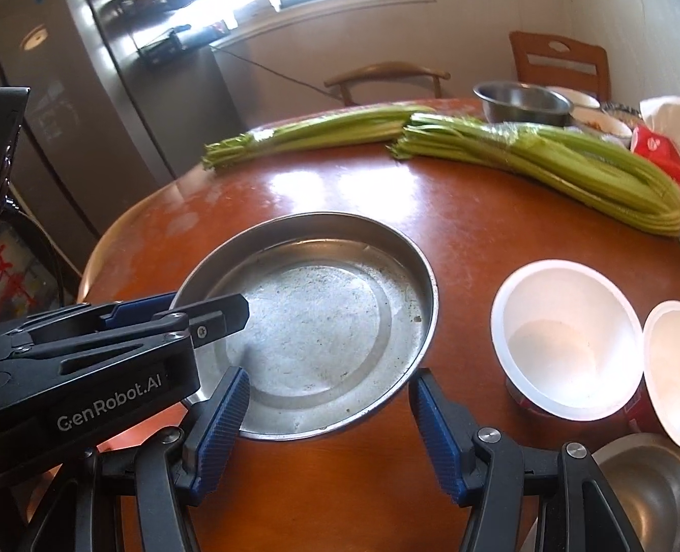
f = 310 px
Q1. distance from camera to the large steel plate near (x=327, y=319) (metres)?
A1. 0.159 m

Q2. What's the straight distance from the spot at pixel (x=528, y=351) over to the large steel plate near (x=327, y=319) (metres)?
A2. 0.148 m

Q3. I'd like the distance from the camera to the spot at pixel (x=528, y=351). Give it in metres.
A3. 0.190 m

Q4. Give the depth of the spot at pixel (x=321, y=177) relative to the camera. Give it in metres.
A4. 0.417 m

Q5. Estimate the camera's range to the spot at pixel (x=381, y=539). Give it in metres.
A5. 0.134 m

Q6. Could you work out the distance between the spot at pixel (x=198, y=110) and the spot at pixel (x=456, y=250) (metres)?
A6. 1.083 m

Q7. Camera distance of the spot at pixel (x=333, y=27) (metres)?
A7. 0.939 m

